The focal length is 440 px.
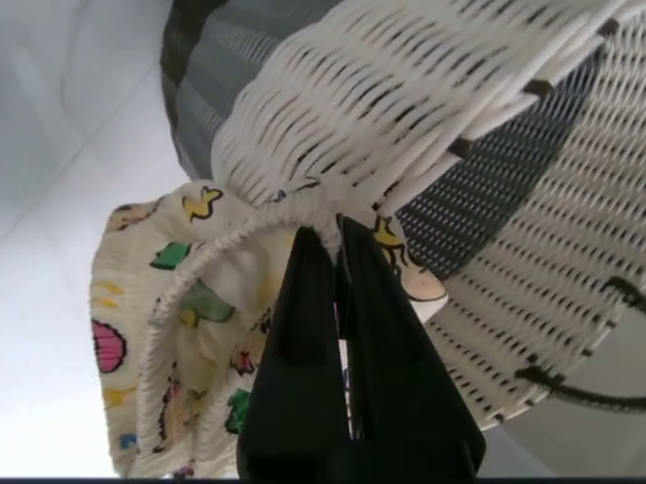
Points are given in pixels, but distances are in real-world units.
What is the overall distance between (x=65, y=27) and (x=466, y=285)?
476 mm

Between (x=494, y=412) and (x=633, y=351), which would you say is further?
(x=633, y=351)

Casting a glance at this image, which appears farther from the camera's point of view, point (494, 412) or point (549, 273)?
point (549, 273)

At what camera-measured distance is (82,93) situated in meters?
0.45

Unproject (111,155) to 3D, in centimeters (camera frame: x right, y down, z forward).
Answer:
(-25.1, -10.3, 50.0)

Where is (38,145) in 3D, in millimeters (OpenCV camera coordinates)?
(-307, -104, 448)

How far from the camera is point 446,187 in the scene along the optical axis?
552 millimetres

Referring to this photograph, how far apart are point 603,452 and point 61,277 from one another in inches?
43.94

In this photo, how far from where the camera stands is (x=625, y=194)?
0.46 metres

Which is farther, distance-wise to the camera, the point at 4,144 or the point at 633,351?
the point at 633,351

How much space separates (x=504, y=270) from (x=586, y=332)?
95 mm

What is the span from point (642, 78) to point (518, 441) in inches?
34.52

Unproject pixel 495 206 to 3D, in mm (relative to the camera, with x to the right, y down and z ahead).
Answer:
(196, -41, 509)

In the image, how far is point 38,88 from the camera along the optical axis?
0.42 meters

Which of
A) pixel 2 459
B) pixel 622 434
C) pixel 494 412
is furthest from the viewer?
pixel 622 434

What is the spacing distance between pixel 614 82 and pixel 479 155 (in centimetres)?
14.9

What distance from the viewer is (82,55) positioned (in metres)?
0.43

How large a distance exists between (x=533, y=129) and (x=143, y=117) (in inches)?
18.13

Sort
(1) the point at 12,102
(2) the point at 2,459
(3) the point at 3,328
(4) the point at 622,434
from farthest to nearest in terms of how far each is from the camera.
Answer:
(4) the point at 622,434, (2) the point at 2,459, (3) the point at 3,328, (1) the point at 12,102

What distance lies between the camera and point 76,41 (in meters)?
0.42

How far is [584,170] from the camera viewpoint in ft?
1.59

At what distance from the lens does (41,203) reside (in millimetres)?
482

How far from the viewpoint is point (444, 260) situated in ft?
1.59
